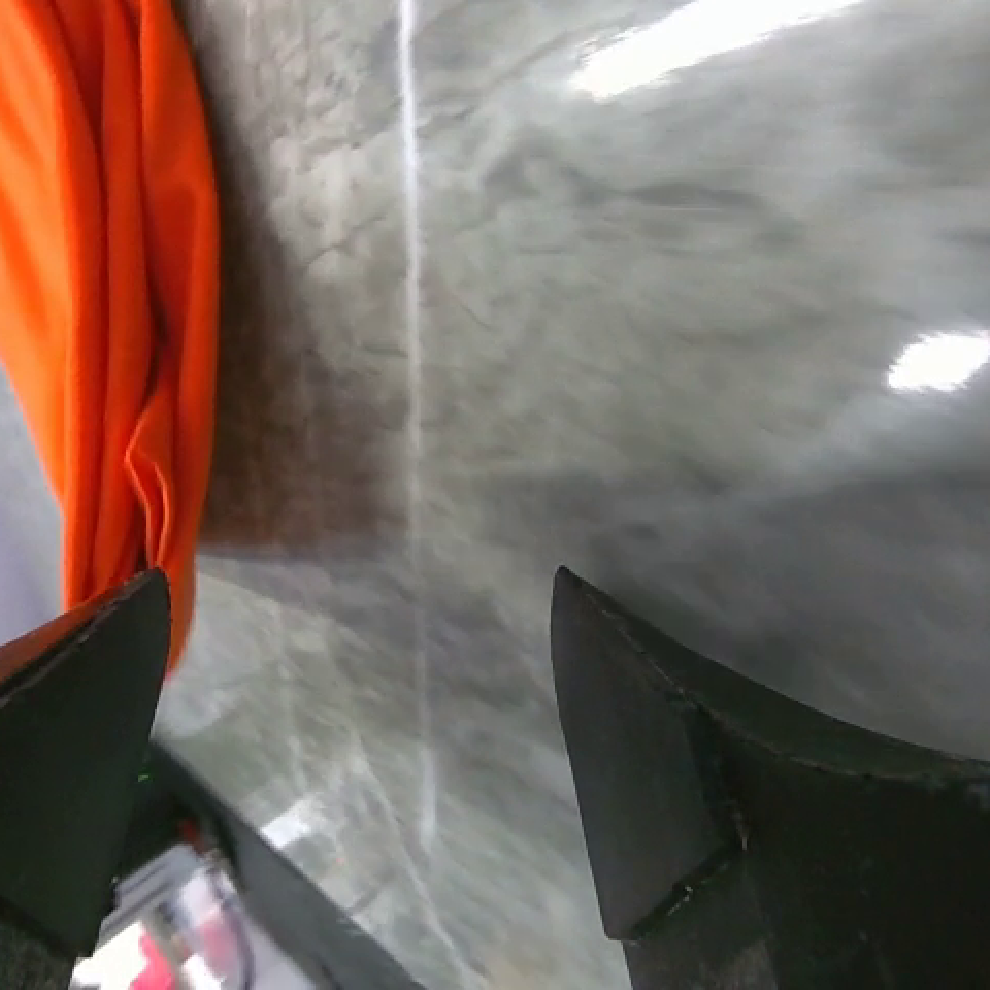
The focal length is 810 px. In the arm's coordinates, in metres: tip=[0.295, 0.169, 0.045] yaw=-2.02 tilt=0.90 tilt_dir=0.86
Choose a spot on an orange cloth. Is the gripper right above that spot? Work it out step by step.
Orange cloth: pixel (73, 252)
Spot straight below the gripper: (488, 516)
Error right in the picture ≈ -0.087 m
Error up in the picture ≈ 0.040 m
Picture right, in the arm's axes = (cos(yaw), sin(yaw)) = (cos(-2.02), sin(-2.02)) = (-0.434, -0.901)
Picture up, in the arm's axes = (-sin(yaw), cos(yaw)) = (0.901, -0.434)
Move = error right · picture right + error up · picture up = -0.087 · (-0.434, -0.901) + 0.040 · (0.901, -0.434) = (0.074, 0.061) m
New position = tip + move = (0.295, 0.169) + (0.074, 0.061) = (0.369, 0.230) m
Distance to move = √(0.074² + 0.061²) = 0.096 m
Lined up (within 0.02 m)? 0.096 ≥ 0.02, so no
